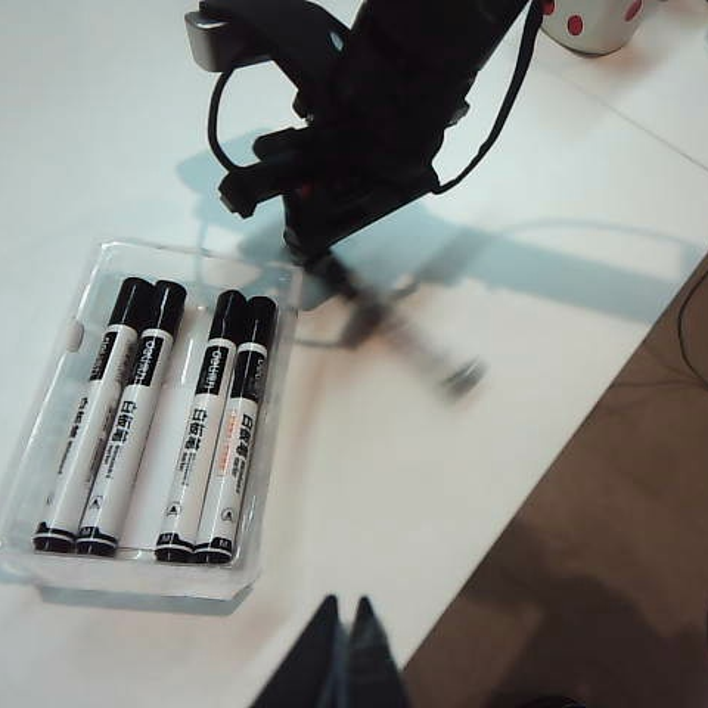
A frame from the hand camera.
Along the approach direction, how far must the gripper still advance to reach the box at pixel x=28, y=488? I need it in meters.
0.154 m
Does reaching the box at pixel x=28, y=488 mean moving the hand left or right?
Left
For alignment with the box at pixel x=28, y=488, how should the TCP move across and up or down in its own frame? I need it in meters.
Left by 0.152 m, down by 0.106 m
